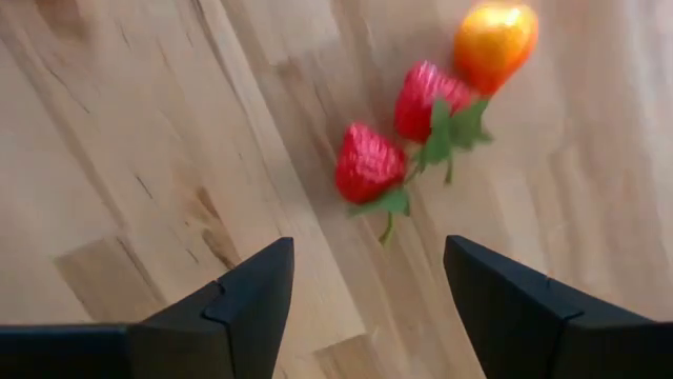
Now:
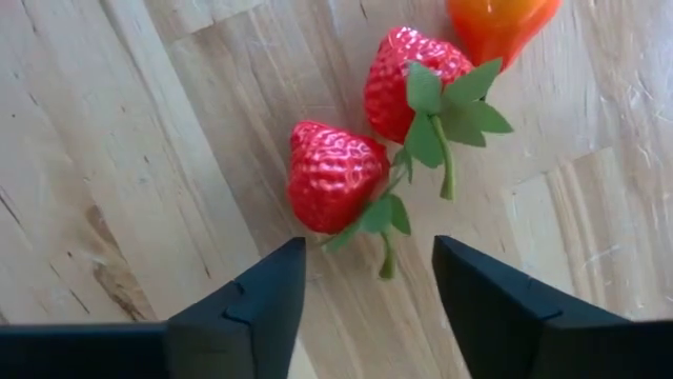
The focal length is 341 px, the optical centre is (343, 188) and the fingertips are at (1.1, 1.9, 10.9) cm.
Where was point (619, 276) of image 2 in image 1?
[579, 240]
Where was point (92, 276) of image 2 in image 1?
[201, 239]
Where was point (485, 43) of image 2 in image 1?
[480, 81]
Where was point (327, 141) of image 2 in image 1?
[367, 144]
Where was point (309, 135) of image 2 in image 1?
[355, 138]
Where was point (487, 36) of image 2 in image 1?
[482, 76]
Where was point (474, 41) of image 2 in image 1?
[474, 78]
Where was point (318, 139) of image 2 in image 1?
[361, 142]
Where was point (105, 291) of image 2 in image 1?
[210, 249]
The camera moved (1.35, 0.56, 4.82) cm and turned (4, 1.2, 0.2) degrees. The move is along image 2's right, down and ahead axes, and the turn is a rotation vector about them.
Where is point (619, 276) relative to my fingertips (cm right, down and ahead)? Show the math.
In image 1: (579, 240)
Lens distortion: small
Without the rotation = (579, 240) rotated by (-4, -1.2, -0.2) degrees = (572, 263)
Shift in x = 572 - 619 = -47 px
Pixels from centre = 572 - 343 = 229 px
Depth = (focal length × move right - pixels from centre × move ahead) / shift = (341 × 1.35 - 229 × 4.82) / (-47) = (460.35 - 1103.78) / (-47) = -643.43 / (-47) = 13.7 cm
Right of the camera ≈ 11.3 cm
Down from the camera ≈ 3.6 cm
From the fingertips = (right, down, depth) - fingertips = (11.3, 3.6, 13.7) - (1.1, 1.9, 10.9) = (10.2, 1.7, 2.8) cm
Would closing now pinch that exact spot? no
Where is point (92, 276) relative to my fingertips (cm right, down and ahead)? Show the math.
In image 1: (201, 239)
Lens distortion: small
Without the rotation = (201, 239) rotated by (-4, -1.2, -0.2) degrees = (191, 265)
Shift in x = 191 - 92 = 99 px
Pixels from centre = 191 - 343 = -152 px
Depth = (focal length × move right - pixels from centre × move ahead) / shift = (341 × 1.35 - (-152) × 4.82) / 99 = (460.35 - (-732.64)) / 99 = 1192.99 / 99 = 12.1 cm
Right of the camera ≈ -9.1 cm
Down from the camera ≈ 3.1 cm
From the fingertips = (right, down, depth) - fingertips = (-9.1, 3.1, 12.1) - (1.1, 1.9, 10.9) = (-10.2, 1.2, 1.2) cm
Would closing now pinch that exact spot? no
